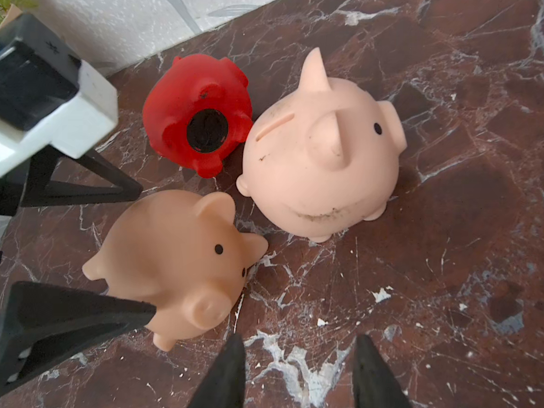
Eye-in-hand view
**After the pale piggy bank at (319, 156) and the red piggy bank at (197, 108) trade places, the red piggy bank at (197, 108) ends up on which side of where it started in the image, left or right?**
right

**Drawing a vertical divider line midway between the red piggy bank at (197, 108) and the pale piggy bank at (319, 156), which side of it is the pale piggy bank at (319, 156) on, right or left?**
right

